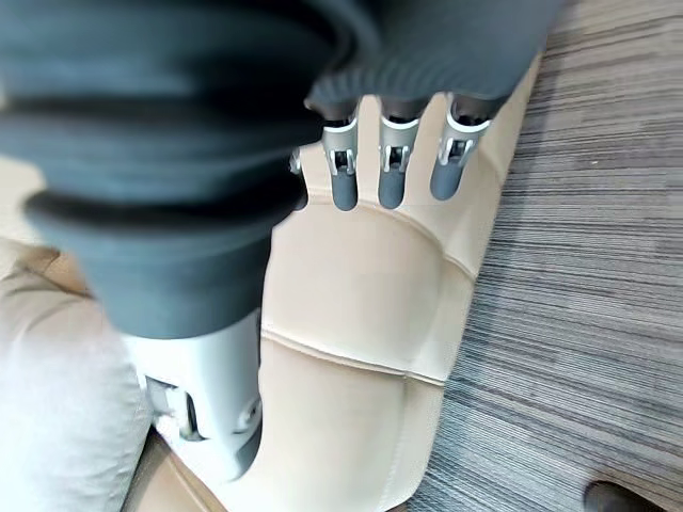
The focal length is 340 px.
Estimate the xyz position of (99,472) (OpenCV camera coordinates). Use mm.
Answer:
(-296, 260, 439)

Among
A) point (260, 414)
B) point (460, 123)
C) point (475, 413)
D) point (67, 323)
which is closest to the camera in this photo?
point (260, 414)

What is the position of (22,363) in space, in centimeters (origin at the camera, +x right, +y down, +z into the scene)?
(-40.0, 11.8, 44.2)

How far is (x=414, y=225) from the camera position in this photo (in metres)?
0.434

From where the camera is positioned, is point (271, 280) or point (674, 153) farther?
point (674, 153)

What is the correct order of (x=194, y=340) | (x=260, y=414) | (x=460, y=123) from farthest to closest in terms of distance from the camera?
(x=460, y=123) → (x=260, y=414) → (x=194, y=340)

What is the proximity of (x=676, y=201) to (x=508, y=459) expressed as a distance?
19.13 inches

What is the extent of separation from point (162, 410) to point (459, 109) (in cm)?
12.9

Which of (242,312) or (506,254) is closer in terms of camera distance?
(242,312)

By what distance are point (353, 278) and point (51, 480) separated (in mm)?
453

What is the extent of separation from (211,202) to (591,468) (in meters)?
0.672

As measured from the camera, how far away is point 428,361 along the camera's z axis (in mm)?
490

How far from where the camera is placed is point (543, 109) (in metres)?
0.670

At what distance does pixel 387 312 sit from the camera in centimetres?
40.6

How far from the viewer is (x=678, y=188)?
515mm

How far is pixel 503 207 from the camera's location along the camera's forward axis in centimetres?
66.7

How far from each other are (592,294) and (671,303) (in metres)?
0.095

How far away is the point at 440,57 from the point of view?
64mm

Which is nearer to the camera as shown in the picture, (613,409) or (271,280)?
(271,280)

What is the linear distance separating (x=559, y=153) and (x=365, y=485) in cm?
66.0

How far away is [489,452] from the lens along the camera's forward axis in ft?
1.889

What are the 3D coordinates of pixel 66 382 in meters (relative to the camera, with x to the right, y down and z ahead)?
(-0.335, 0.141, 0.435)

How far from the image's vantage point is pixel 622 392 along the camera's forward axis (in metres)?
0.494
